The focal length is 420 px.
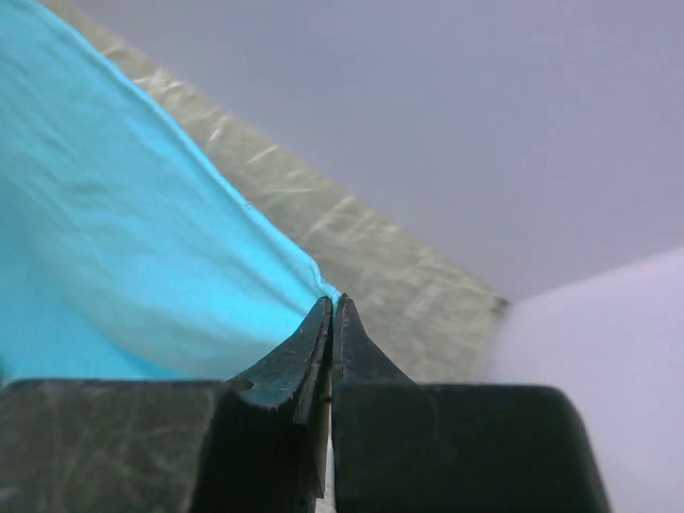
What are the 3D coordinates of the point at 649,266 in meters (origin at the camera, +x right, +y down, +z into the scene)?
(0.402, 0.016, 0.559)

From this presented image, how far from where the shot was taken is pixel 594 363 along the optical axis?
0.552m

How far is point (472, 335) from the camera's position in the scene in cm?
71.4

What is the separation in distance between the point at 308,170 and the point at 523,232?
0.350 meters

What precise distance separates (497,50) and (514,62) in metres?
0.022

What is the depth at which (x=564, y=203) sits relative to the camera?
0.542m

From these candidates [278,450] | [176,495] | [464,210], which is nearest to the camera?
[176,495]

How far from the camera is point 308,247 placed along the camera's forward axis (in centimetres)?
65.1

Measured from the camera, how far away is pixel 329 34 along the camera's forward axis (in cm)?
49.5

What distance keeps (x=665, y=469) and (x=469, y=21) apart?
0.481m

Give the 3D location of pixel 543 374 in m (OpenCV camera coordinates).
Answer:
(0.288, 0.179, 0.622)

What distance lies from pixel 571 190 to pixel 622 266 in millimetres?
156

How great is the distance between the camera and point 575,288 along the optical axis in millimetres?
658

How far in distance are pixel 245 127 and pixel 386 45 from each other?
294 mm

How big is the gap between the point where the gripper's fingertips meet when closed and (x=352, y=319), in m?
0.031

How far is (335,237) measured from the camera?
2.212 ft

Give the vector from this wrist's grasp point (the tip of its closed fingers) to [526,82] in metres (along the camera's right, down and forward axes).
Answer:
(0.190, -0.199, 0.289)

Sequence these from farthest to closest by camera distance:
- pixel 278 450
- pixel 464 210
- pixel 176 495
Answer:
1. pixel 464 210
2. pixel 278 450
3. pixel 176 495

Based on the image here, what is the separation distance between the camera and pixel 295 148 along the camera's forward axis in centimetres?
69.0

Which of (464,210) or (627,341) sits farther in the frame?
(464,210)

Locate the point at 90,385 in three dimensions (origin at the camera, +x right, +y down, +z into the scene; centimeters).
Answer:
(-2.1, 1.1, 3.4)

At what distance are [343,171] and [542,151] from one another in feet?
1.005

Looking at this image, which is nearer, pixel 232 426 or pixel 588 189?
pixel 232 426

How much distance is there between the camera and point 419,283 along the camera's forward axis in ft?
2.314

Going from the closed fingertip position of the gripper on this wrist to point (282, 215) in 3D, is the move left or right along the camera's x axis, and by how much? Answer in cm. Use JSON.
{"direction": "left", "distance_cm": 9.9}

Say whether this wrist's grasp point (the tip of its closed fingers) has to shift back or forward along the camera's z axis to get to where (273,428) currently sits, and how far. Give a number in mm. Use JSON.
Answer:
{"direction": "back", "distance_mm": 101}

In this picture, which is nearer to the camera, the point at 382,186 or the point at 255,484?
the point at 255,484
